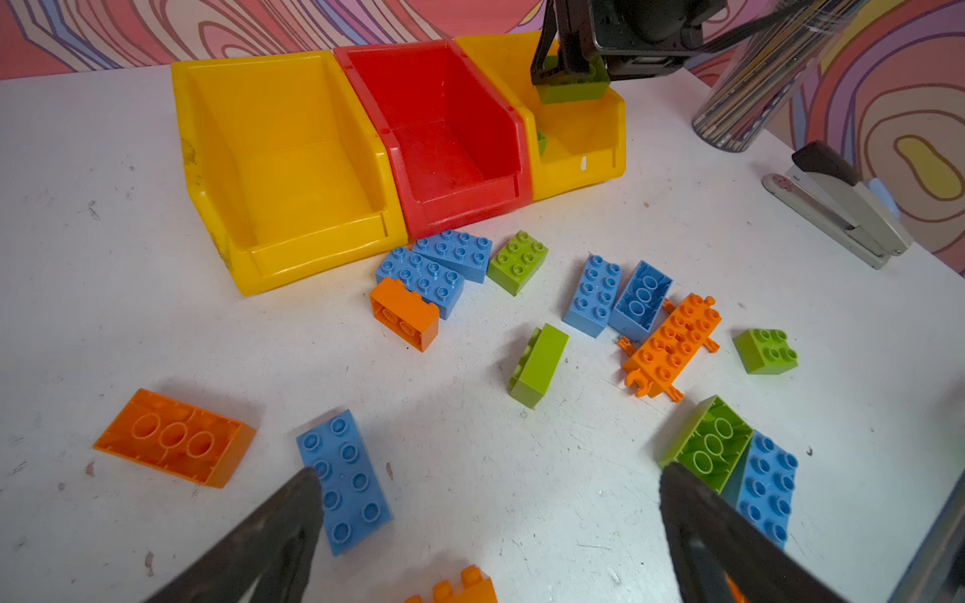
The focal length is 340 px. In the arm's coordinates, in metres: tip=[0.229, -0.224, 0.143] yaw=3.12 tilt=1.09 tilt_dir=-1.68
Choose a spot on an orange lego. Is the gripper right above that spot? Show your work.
Orange lego: pixel (176, 438)
Where the gripper would land: (445, 520)
Offset right in the image ≈ -0.159 m
Offset up in the image ≈ 0.036 m
Image right, in the arm's axes = (cos(yaw), sin(yaw)) = (cos(3.12), sin(3.12)) = (-1.000, 0.022)
Image up, in the arm's axes = (-sin(yaw), cos(yaw)) = (-0.022, -1.000)
Move = offset right · image right + offset up · image up = -0.159 · (-1.000, 0.022) + 0.036 · (-0.022, -1.000) = (0.158, -0.039) m
Goal = tip + move = (0.229, -0.224) + (0.158, -0.039) = (0.387, -0.263) m
Distance to move = √(0.158² + (-0.039)²) = 0.163 m
Lined up (within 0.02 m)? 0.163 ≥ 0.02, so no
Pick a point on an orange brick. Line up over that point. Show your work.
Orange brick: pixel (400, 308)
Where the gripper would land: (445, 520)
Offset right in the image ≈ -0.043 m
Offset up in the image ≈ 0.116 m
Image right, in the arm's axes = (cos(yaw), sin(yaw)) = (cos(3.12), sin(3.12)) = (-1.000, 0.022)
Image up, in the arm's axes = (-sin(yaw), cos(yaw)) = (-0.022, -1.000)
Move = offset right · image right + offset up · image up = -0.043 · (-1.000, 0.022) + 0.116 · (-0.022, -1.000) = (0.040, -0.117) m
Goal = tip + move = (0.229, -0.224) + (0.040, -0.117) = (0.269, -0.341) m
Distance to move = √(0.040² + (-0.117)²) = 0.124 m
Lined up before the move (within 0.02 m)? 0.124 ≥ 0.02, so no
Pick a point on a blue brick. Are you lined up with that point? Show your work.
Blue brick: pixel (333, 450)
Where the gripper would land: (445, 520)
Offset right in the image ≈ -0.070 m
Offset up in the image ≈ 0.031 m
Image right, in the arm's axes = (cos(yaw), sin(yaw)) = (cos(3.12), sin(3.12)) = (-1.000, 0.022)
Image up, in the arm's axes = (-sin(yaw), cos(yaw)) = (-0.022, -1.000)
Move = offset right · image right + offset up · image up = -0.070 · (-1.000, 0.022) + 0.031 · (-0.022, -1.000) = (0.069, -0.033) m
Goal = tip + move = (0.229, -0.224) + (0.069, -0.033) = (0.298, -0.257) m
Distance to move = √(0.069² + (-0.033)²) = 0.076 m
Lined up (within 0.02 m)? 0.076 ≥ 0.02, so no
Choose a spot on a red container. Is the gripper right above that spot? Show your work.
Red container: pixel (447, 124)
Where the gripper would land: (445, 520)
Offset right in the image ≈ -0.024 m
Offset up in the image ≈ 0.369 m
Image right, in the arm's axes = (cos(yaw), sin(yaw)) = (cos(3.12), sin(3.12)) = (-1.000, 0.022)
Image up, in the arm's axes = (-sin(yaw), cos(yaw)) = (-0.022, -1.000)
Move = offset right · image right + offset up · image up = -0.024 · (-1.000, 0.022) + 0.369 · (-0.022, -1.000) = (0.016, -0.370) m
Goal = tip + move = (0.229, -0.224) + (0.016, -0.370) = (0.245, -0.594) m
Distance to move = √(0.016² + (-0.370)²) = 0.370 m
Lined up (within 0.02 m)? 0.370 ≥ 0.02, so no
